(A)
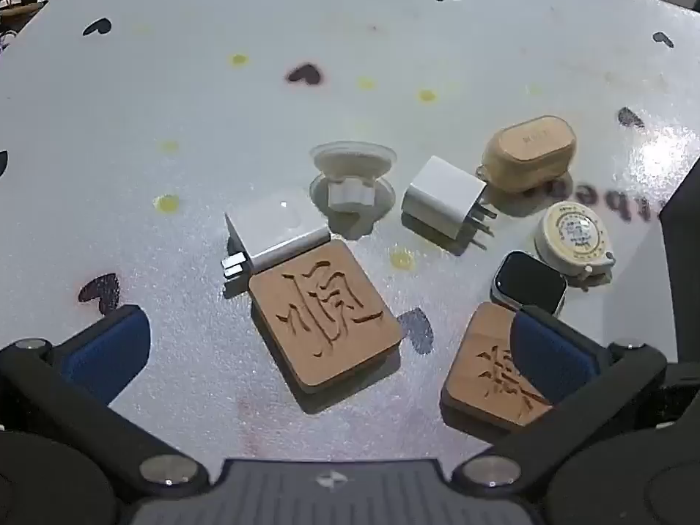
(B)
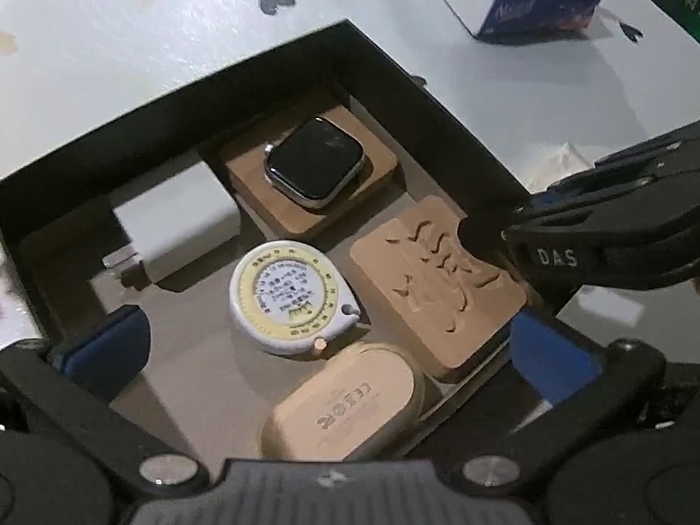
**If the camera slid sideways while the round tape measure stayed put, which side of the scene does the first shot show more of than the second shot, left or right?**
Left

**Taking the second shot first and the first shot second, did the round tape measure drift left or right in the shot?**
Right

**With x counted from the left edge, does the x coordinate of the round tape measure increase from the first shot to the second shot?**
No

